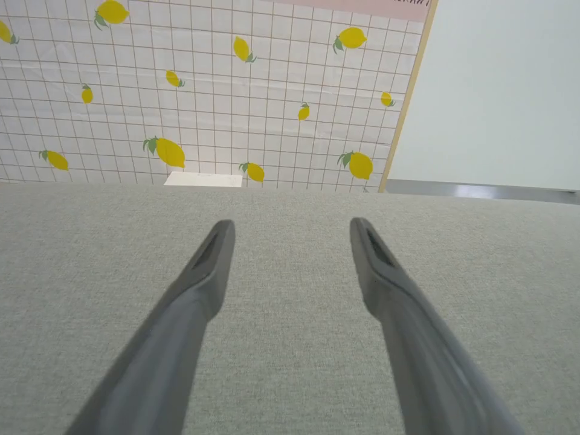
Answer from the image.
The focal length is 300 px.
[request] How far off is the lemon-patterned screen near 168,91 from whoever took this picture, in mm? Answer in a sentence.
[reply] The lemon-patterned screen near 168,91 has a depth from the camera of 782 mm.
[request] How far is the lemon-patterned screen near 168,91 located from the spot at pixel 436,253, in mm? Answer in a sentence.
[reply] The segment joining the lemon-patterned screen near 168,91 and the spot at pixel 436,253 has a length of 770 mm.
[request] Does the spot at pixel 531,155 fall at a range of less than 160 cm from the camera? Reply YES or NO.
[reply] YES
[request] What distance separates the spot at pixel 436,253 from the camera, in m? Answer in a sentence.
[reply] The camera is separated from the spot at pixel 436,253 by 0.325 m.
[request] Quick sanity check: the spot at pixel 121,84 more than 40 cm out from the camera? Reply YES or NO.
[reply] YES
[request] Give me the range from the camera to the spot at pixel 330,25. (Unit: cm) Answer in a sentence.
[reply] Measured from the camera, the spot at pixel 330,25 is 73.0 cm away.
